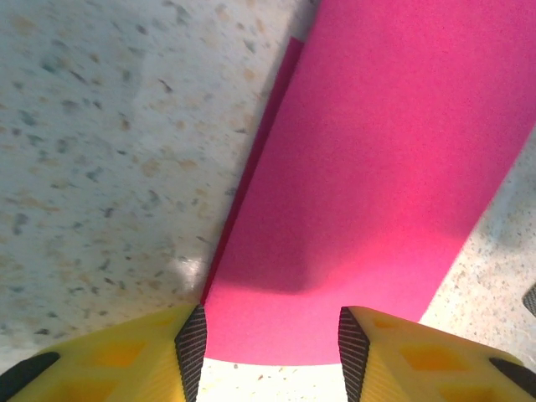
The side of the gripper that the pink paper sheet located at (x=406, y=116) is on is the right.
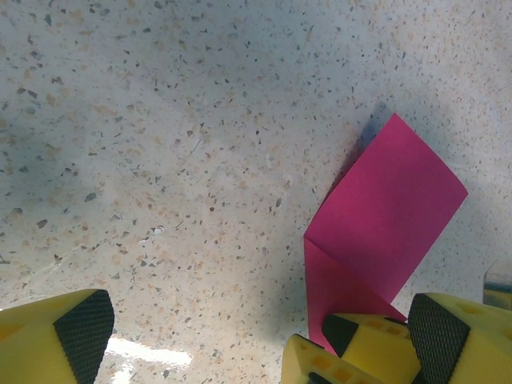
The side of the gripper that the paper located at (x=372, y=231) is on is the right.
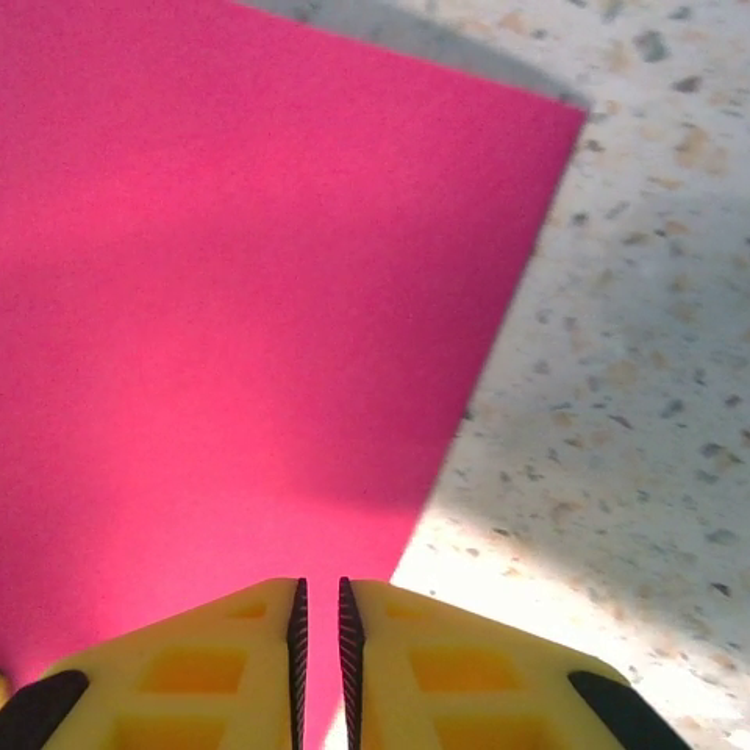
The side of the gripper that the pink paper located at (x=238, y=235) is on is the left.
